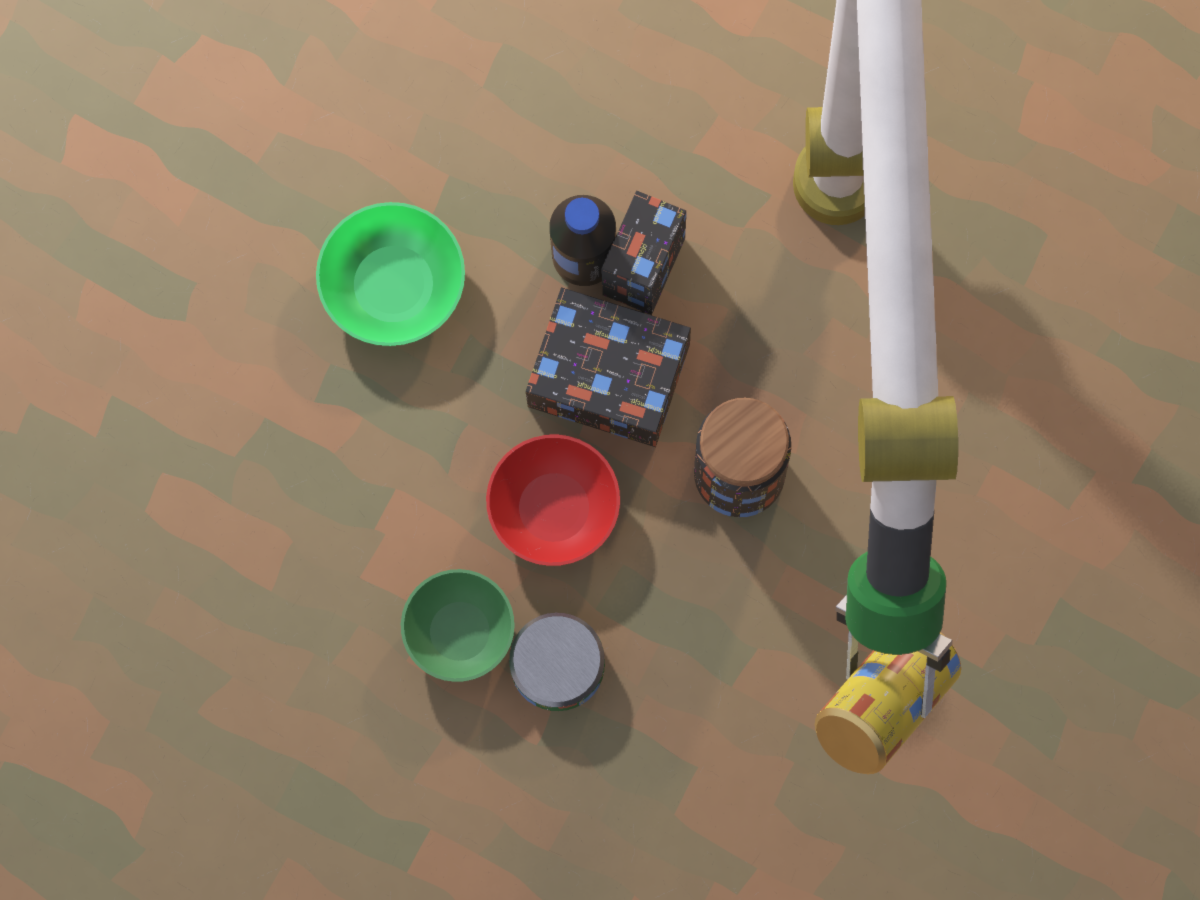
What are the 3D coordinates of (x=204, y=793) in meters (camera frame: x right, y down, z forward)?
(-0.353, 0.307, 2.719)

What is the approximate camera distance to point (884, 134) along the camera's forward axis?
222.8 centimetres

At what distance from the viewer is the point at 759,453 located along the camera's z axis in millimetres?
2641

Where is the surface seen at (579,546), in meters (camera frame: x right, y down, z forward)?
(-0.019, 0.087, 2.749)

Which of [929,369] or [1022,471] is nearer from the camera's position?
[929,369]

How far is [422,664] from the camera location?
2.713 metres

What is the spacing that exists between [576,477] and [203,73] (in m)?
0.527

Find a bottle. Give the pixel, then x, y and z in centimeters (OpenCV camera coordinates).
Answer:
[581, 238], at (-1.7, -18.9, 271.5)

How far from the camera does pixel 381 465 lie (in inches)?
109.59

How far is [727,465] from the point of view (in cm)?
263.8

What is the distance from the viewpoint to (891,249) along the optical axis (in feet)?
7.275

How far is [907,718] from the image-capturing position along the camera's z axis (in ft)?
7.828

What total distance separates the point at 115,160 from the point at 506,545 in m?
0.529

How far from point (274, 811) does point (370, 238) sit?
21.03 inches

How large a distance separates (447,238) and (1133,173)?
642 millimetres

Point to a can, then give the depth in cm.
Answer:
(879,709), 237.2 cm

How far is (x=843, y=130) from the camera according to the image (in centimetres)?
263.8

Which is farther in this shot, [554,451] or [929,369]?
[554,451]
